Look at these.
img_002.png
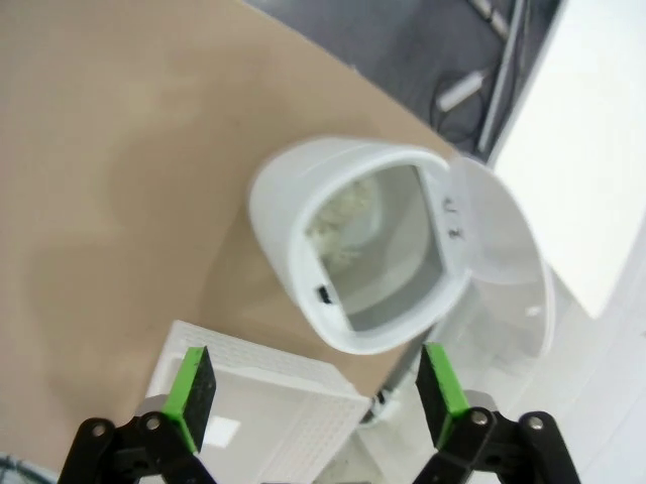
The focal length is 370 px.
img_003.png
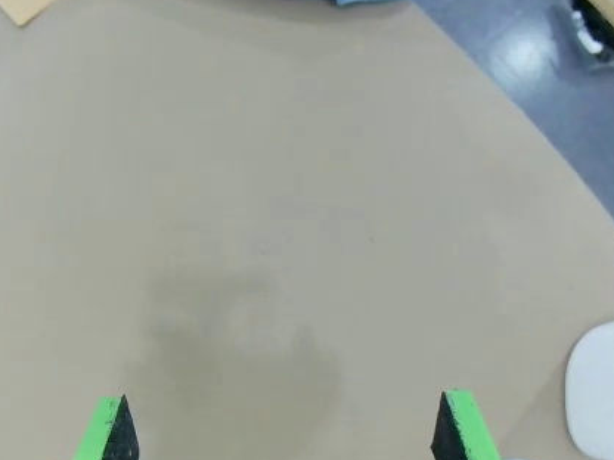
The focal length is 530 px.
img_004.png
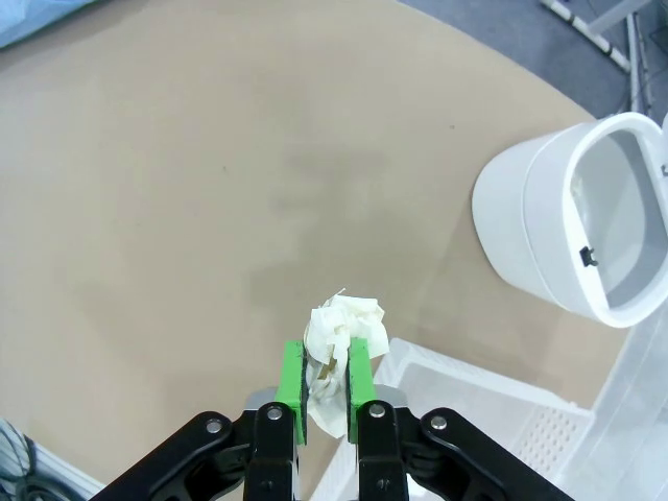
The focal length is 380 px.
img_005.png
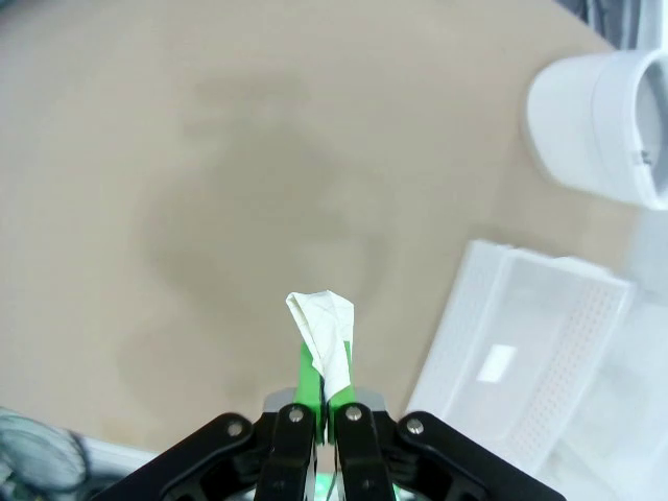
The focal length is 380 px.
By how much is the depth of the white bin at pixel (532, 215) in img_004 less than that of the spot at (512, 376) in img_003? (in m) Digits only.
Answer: 0.224
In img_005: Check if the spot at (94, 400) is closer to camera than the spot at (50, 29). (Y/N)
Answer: N.
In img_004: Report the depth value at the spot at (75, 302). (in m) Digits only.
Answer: 0.309
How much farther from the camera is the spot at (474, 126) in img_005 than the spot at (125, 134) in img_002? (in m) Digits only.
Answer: 0.059
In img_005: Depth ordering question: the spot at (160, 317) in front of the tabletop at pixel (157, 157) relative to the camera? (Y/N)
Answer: N.
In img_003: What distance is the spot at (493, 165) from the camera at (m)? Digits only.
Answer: 0.472
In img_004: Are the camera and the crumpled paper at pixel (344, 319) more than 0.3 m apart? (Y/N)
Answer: N.
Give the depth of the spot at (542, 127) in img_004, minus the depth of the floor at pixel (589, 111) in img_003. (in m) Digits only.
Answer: -1.290
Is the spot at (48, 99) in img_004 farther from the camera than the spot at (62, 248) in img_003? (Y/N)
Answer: N.
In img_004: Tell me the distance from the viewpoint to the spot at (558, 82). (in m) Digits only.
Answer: 1.175
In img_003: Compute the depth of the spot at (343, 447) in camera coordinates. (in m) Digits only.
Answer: 0.401
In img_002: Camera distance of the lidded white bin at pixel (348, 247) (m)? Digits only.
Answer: 0.352
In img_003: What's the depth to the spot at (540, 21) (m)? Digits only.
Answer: 1.631
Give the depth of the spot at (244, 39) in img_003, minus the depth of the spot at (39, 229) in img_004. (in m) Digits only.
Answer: 0.156
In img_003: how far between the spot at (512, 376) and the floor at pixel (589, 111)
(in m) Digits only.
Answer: 1.490
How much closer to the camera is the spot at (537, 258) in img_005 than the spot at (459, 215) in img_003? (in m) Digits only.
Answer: 0.162
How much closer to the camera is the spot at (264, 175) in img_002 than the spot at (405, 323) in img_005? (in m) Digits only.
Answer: 0.076
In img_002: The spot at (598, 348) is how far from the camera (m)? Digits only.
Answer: 0.946
